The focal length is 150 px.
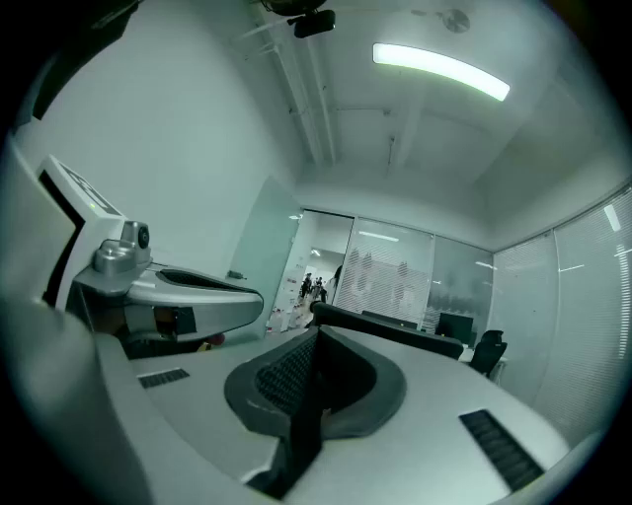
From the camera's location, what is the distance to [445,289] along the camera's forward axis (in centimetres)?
176.2

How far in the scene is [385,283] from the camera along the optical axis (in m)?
2.021

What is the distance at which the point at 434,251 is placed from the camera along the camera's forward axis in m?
1.902

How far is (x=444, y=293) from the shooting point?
5.761ft

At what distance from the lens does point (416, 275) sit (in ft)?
6.321

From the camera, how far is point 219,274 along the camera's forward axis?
1573mm

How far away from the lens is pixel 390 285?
1.996 m

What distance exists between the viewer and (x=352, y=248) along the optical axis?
223.2cm

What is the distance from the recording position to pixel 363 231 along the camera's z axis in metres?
2.245

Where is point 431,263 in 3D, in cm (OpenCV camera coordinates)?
(167.0, 16.1, 189.0)
